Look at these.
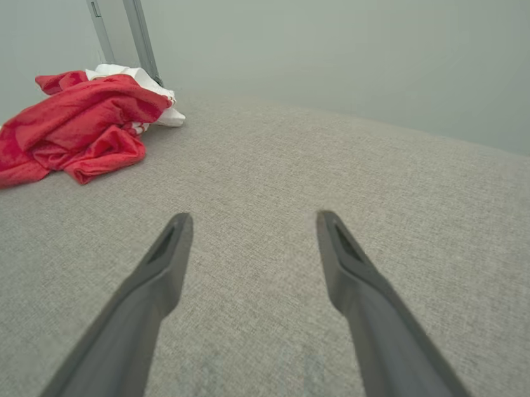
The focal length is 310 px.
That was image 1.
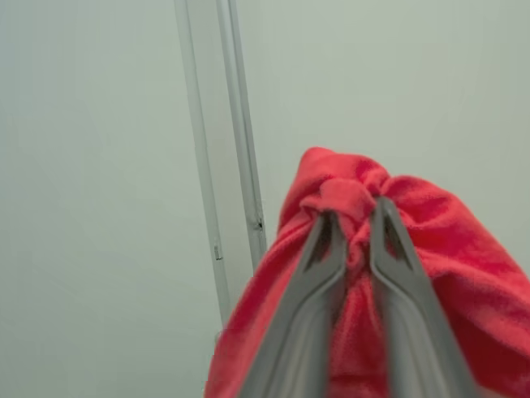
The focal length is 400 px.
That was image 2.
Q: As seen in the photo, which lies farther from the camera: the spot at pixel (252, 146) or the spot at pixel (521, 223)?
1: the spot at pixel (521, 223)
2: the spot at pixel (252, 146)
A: 2
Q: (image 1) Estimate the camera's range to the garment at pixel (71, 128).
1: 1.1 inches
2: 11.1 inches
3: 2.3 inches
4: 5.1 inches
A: 2
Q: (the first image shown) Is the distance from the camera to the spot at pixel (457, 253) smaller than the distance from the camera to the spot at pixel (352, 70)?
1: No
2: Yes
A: 2
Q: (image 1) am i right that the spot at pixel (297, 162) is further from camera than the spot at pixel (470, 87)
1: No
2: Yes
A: 1
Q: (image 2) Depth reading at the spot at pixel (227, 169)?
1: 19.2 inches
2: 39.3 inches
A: 2
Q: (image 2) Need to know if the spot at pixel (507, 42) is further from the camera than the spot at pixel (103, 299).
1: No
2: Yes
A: 1
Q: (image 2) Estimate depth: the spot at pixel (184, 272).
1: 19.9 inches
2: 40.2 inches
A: 2
